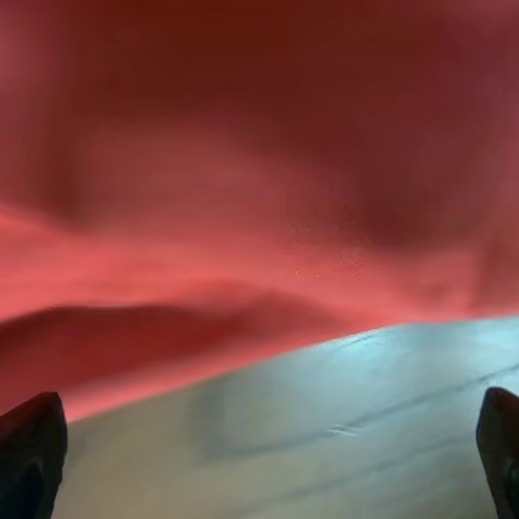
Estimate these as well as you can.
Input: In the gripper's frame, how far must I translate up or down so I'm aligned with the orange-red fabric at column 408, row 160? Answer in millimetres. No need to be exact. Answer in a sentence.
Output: The TCP, moving up or down in the gripper frame to center on the orange-red fabric at column 408, row 160, needs to go 45 millimeters up.
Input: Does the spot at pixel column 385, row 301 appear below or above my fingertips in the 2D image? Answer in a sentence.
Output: In the 2D image, the spot at pixel column 385, row 301 is above the fingertips.
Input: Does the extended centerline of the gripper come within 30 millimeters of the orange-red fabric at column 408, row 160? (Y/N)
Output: N.
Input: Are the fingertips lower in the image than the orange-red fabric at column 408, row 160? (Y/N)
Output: Y.
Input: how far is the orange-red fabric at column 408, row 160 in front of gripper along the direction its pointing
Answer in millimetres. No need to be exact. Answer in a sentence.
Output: The remaining forward travel before the fingers are even with the orange-red fabric at column 408, row 160 is 43 millimeters.
